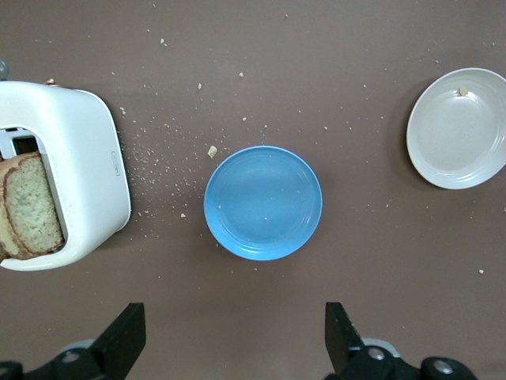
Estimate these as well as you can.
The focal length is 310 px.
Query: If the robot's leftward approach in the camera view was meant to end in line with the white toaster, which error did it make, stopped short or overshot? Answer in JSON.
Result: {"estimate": "stopped short"}
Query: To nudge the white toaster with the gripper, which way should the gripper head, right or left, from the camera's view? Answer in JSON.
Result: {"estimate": "left"}
